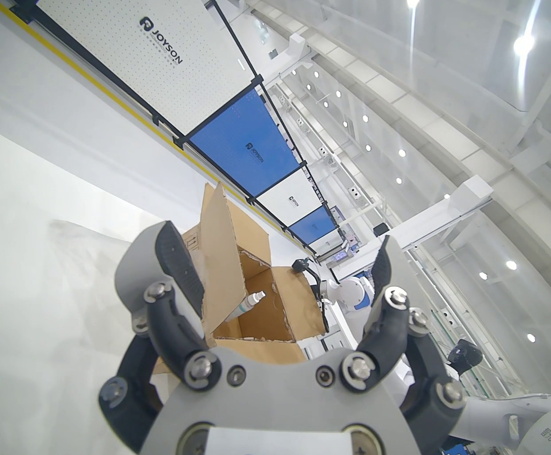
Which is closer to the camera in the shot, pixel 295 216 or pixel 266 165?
pixel 266 165

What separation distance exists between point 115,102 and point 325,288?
2.278 metres

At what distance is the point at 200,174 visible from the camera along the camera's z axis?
256.2cm

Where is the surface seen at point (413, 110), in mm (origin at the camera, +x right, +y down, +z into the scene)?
(3417, -2919, 5004)

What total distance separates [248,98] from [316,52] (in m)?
6.550

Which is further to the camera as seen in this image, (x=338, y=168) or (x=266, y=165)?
(x=338, y=168)

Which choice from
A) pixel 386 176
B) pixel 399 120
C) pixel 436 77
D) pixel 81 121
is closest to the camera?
pixel 81 121

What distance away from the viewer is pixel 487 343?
17.320ft

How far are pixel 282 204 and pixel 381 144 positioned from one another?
4320 millimetres

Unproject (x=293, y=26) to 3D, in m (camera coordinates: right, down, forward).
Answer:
(0.574, -6.764, 6.767)

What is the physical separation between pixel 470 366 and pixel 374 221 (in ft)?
18.529

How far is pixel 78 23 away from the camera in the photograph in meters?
1.389

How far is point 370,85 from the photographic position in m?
5.604

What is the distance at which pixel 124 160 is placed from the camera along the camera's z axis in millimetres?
1529

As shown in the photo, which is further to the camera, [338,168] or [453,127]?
[338,168]

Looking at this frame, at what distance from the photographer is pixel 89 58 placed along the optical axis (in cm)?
159.8

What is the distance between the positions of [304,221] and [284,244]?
794mm

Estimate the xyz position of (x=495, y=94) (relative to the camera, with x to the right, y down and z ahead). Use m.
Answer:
(3.862, -2.336, 3.201)

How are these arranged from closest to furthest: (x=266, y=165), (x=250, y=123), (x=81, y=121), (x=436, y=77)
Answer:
(x=81, y=121)
(x=250, y=123)
(x=266, y=165)
(x=436, y=77)

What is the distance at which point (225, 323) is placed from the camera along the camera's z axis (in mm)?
584

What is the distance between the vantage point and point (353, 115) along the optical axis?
21.886ft

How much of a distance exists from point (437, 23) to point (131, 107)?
5.304m

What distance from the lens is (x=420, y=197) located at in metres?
6.091
